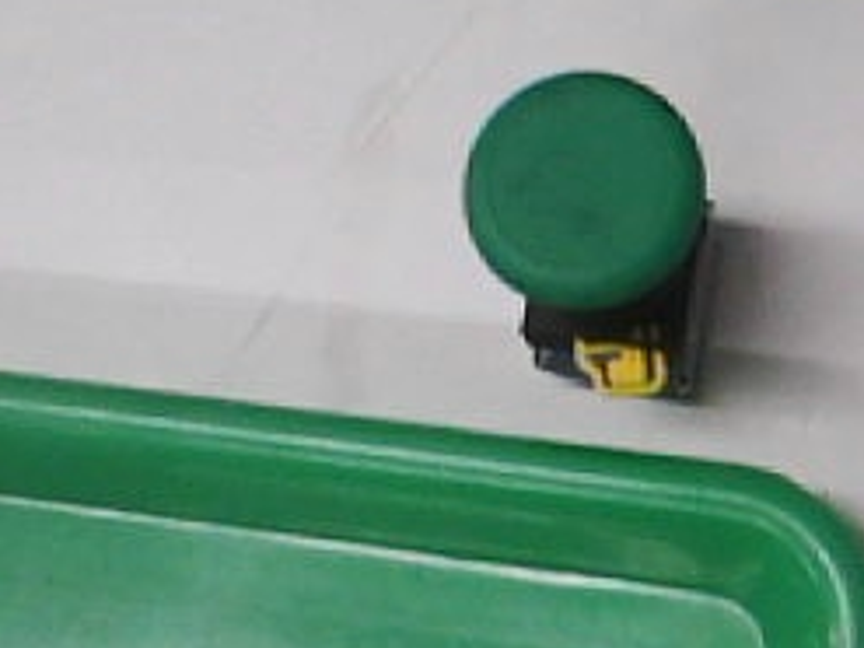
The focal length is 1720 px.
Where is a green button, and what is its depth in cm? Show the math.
Position in the image: (585, 180)
Opposite edges: (466, 192), (704, 192)
Span in the image = 704 − 466 = 238 px
Actual span ≈ 3.7 cm
Depth = focal length × actual span / span in the image = 1720 × 3.7 / 238 = 26.7 cm
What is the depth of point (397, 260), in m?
0.35
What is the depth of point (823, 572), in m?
0.30
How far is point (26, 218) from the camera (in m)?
0.36
